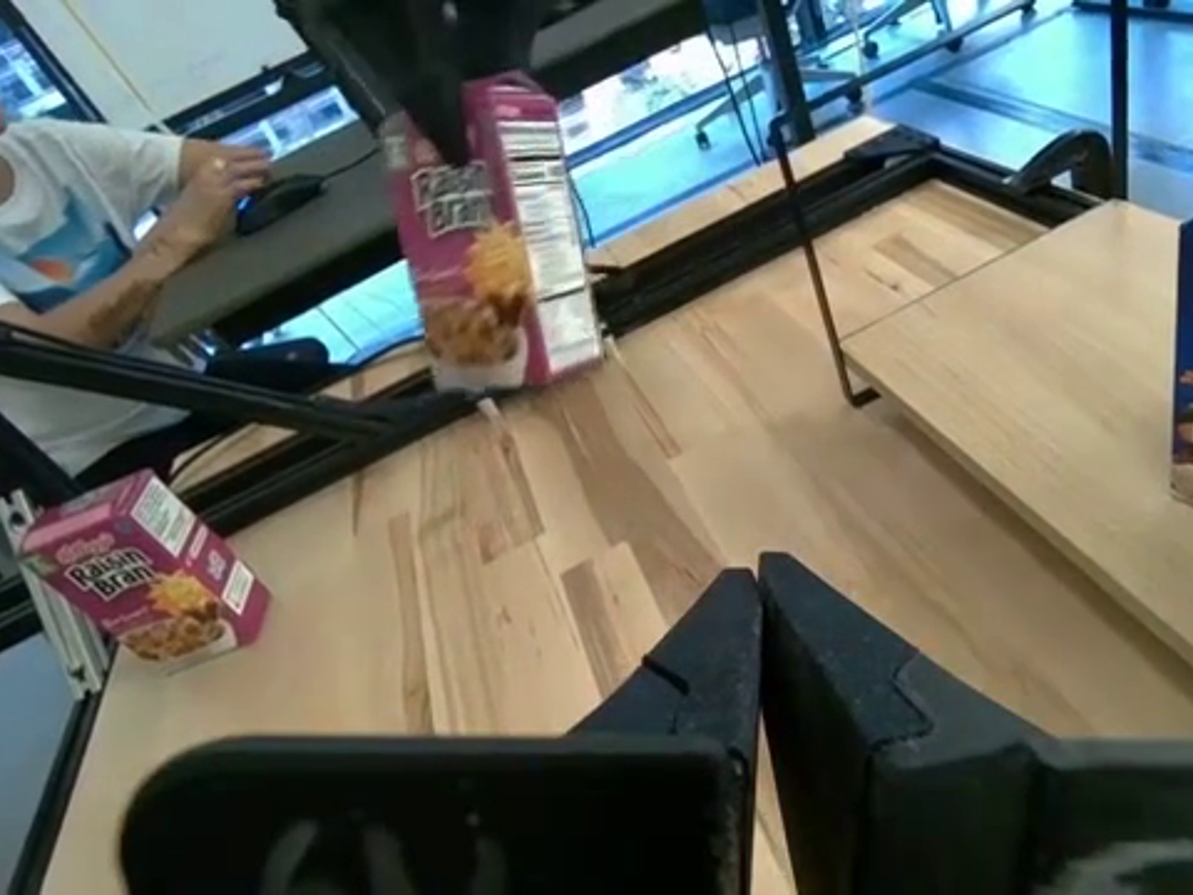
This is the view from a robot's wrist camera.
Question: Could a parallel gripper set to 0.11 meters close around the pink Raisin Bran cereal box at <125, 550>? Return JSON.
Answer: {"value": true}

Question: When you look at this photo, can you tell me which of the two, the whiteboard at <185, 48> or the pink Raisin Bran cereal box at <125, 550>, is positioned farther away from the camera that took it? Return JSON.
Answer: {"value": "whiteboard"}

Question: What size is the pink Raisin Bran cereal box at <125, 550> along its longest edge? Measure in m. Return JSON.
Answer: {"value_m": 0.13}

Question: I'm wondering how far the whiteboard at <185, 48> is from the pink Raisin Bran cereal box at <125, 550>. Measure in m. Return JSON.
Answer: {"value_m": 2.66}

